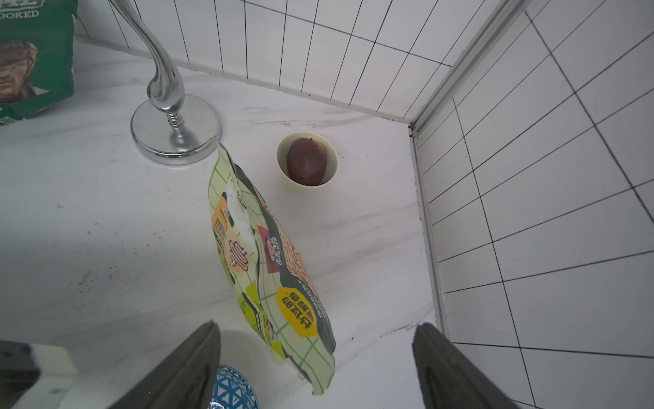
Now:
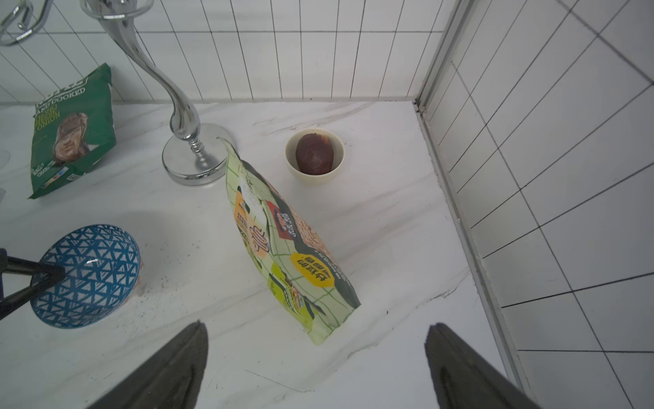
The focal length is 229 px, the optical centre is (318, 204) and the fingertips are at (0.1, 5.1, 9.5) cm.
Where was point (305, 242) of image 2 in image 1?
[289, 268]
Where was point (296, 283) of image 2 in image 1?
[281, 335]
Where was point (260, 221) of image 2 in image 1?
[244, 240]
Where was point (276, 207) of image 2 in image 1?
[266, 230]
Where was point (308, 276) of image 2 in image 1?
[292, 322]
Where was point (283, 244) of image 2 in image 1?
[271, 281]
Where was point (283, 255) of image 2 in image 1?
[270, 296]
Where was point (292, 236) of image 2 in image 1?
[278, 265]
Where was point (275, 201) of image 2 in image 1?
[265, 222]
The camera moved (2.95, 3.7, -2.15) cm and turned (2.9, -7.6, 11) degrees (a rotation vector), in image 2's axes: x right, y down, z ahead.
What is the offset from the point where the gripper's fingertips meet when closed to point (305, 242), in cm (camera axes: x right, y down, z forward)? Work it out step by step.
In image 1: (289, 268)
Lens distortion: small
With the camera's turn undone = (289, 268) rotated by (-2.9, 7.6, -11) degrees = (333, 282)
Disparity in y = 282 − 242 = 40 px
Pixels from centre = 282 − 204 = 78 px
Depth = (focal length × move down − pixels from centre × move ahead) / disparity = (229 × 3.7 − 78 × (-2.15)) / 40 = (847.3 − (-167.7)) / 40 = 1015 / 40 = 25.4 cm
Right of the camera ≈ -1.4 cm
Down from the camera ≈ 3.9 cm
From the fingertips = (right, down, depth) − fingertips = (-1.4, 3.9, 25.4) − (0.1, 5.1, 9.5) = (-1.5, -1.2, 15.9) cm
Would closing now pinch that exact spot? no
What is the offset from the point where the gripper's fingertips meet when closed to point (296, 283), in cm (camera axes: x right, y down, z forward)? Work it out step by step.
In image 1: (281, 335)
Lens distortion: small
With the camera's turn undone = (281, 335) rotated by (-2.9, 7.6, -11) degrees = (338, 352)
Disparity in y = 352 − 283 = 69 px
Pixels from centre = 352 − 204 = 148 px
Depth = (focal length × move down − pixels from centre × move ahead) / disparity = (229 × 3.7 − 148 × (-2.15)) / 69 = (847.3 − (-318.2)) / 69 = 1165.5 / 69 = 16.9 cm
Right of the camera ≈ -1.6 cm
Down from the camera ≈ 5.3 cm
From the fingertips = (right, down, depth) − fingertips = (-1.6, 5.3, 16.9) − (0.1, 5.1, 9.5) = (-1.7, 0.2, 7.4) cm
Would closing now pinch that exact spot? no
